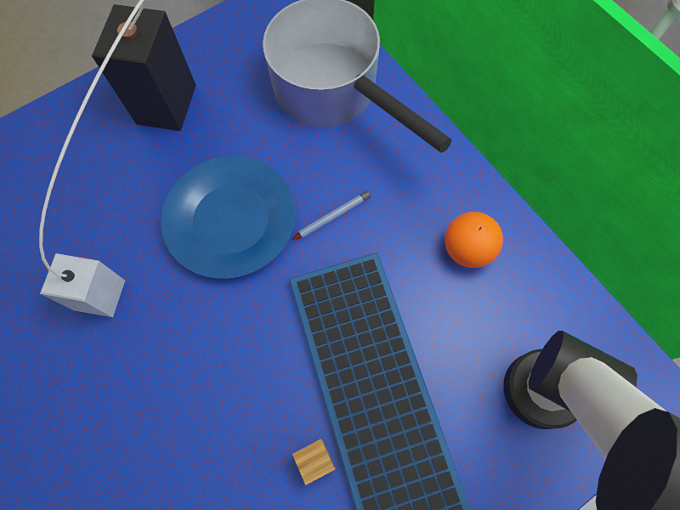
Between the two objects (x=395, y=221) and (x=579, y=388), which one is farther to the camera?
(x=395, y=221)

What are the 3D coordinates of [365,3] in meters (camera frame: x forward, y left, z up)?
(1.508, -0.075, 0.730)

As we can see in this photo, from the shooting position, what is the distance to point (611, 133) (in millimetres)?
800

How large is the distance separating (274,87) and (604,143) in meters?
0.526

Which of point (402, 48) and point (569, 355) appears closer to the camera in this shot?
point (569, 355)

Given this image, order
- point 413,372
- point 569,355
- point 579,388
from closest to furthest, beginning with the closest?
1. point 579,388
2. point 569,355
3. point 413,372

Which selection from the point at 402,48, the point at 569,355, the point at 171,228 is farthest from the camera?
the point at 402,48

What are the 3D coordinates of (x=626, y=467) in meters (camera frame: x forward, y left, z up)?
(0.294, -0.163, -0.121)

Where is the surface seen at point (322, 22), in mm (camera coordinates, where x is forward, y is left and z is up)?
(826, 28, 370)

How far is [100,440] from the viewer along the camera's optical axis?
65.7 centimetres

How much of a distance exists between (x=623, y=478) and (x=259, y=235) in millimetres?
554

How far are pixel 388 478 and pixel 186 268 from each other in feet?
1.243

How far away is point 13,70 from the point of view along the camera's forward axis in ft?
5.578

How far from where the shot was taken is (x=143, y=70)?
0.683 meters

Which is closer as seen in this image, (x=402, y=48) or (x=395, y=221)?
(x=395, y=221)

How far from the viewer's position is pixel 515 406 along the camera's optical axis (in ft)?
2.096

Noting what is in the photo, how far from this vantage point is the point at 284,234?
2.409 feet

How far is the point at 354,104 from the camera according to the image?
78.2 centimetres

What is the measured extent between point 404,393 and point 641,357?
1.052ft

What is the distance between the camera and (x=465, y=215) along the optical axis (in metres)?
0.694

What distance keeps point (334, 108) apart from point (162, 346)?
0.418 meters

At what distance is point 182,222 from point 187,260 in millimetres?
64

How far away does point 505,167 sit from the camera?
3.611 ft
